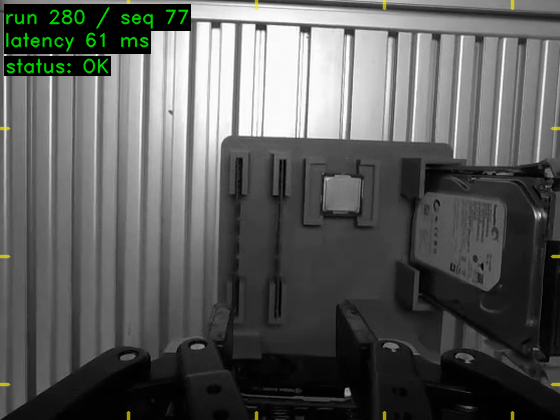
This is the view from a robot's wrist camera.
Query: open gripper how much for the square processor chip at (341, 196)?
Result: about 32 millimeters
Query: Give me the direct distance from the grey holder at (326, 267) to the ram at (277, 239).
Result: about 51 millimeters
